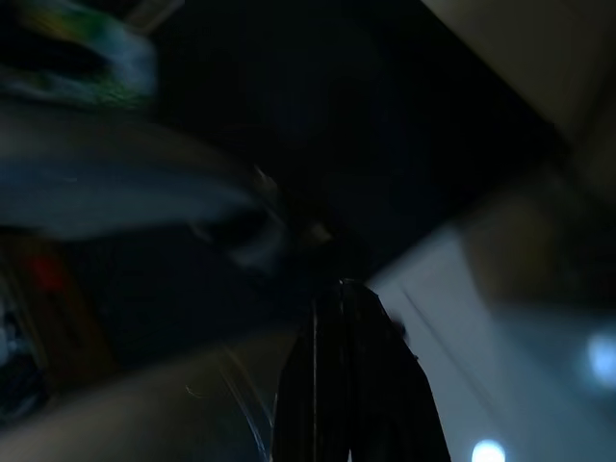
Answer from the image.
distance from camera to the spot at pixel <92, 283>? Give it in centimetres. 79.8 cm.
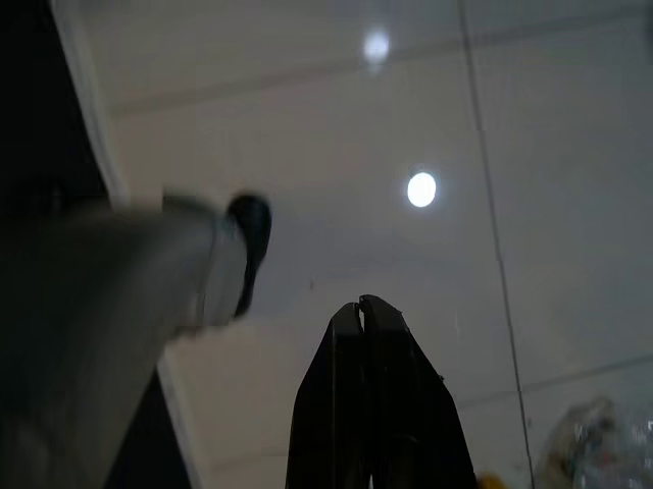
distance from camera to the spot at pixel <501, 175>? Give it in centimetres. 64.9 cm.
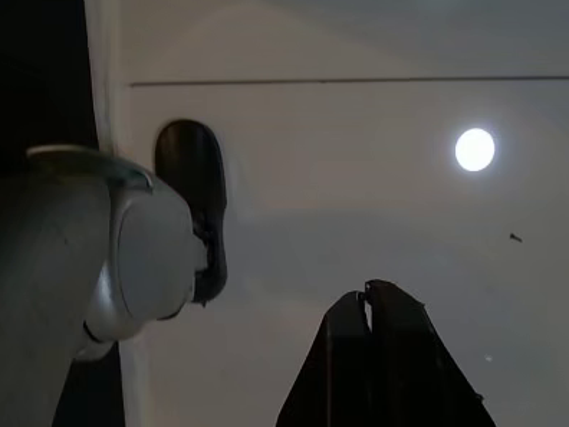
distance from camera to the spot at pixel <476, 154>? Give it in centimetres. 63.1 cm.
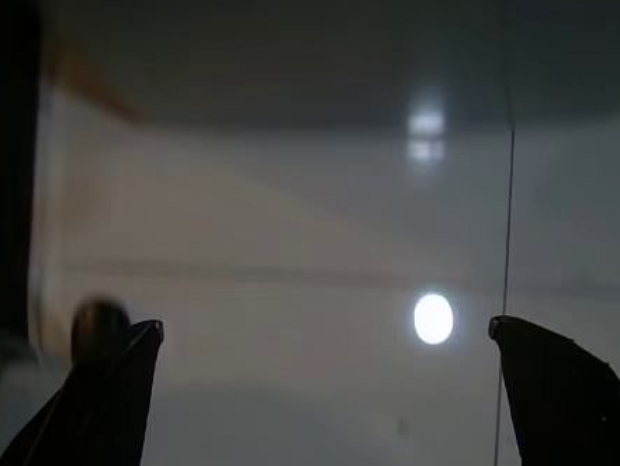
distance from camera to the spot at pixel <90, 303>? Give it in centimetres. 60.5 cm.
